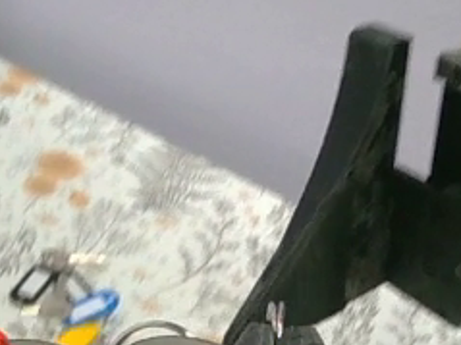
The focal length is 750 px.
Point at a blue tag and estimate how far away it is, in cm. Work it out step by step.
Location: (95, 307)
Opposite edges: (64, 323), (118, 296)
Size in pixels = √((118 − 64)² + (323 − 296)²) = 60 px
Physical size ≈ 4.8 cm
Depth = focal length × physical size / size in pixels = 750 × 4.8 / 60 = 60.0 cm
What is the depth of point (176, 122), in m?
0.876
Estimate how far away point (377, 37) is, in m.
0.244
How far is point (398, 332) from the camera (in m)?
0.706
